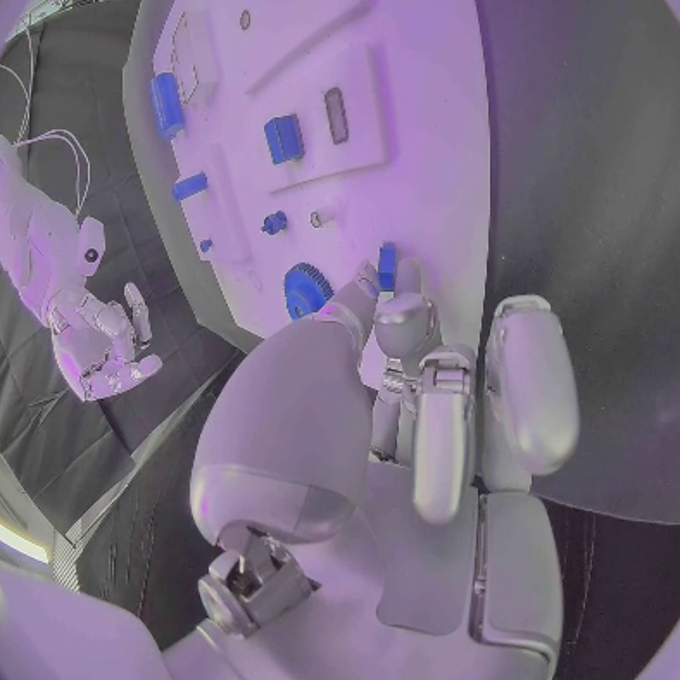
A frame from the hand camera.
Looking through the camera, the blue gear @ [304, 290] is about 201 mm away.
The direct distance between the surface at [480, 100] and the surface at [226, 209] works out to 238 mm.
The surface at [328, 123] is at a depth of 112 mm.
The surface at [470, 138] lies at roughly 81 mm from the camera.
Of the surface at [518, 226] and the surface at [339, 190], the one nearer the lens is the surface at [518, 226].
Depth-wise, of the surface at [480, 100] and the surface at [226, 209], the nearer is the surface at [480, 100].
